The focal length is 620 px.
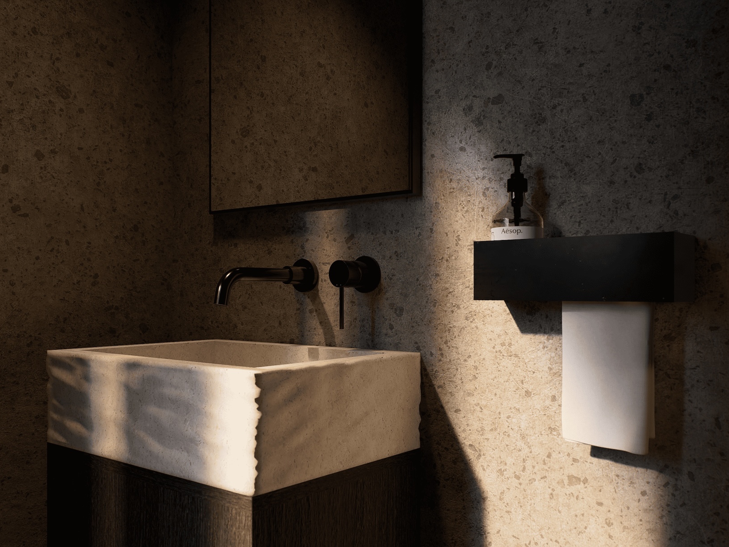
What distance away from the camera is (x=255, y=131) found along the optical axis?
1.45m

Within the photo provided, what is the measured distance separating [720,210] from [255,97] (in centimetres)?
101

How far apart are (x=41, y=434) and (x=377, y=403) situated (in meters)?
0.85

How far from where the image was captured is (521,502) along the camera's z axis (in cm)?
104

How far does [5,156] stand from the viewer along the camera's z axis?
1367 millimetres

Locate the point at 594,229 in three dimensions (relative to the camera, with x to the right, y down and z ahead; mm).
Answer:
(367, -70, 978)

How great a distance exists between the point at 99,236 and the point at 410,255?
2.67 feet

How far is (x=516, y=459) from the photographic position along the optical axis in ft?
3.44

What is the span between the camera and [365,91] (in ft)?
4.08

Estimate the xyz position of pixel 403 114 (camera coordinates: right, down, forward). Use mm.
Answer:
(76, -308, 1194)

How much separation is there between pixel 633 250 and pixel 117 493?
3.07 feet

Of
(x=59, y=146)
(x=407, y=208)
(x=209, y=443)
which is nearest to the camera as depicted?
(x=209, y=443)

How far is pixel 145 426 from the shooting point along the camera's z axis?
1.02 metres

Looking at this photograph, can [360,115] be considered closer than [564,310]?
No

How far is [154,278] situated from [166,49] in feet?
2.07

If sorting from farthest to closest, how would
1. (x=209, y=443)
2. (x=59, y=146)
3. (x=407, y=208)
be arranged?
(x=59, y=146) → (x=407, y=208) → (x=209, y=443)

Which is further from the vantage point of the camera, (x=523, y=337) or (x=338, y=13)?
(x=338, y=13)

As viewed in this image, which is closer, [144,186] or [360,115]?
[360,115]

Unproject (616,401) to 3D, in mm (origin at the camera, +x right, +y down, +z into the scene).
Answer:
(366, 186, 892)

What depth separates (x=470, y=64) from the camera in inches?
44.3

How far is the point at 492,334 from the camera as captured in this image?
3.56ft

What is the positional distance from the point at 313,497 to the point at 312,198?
64cm

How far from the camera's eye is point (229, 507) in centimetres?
90
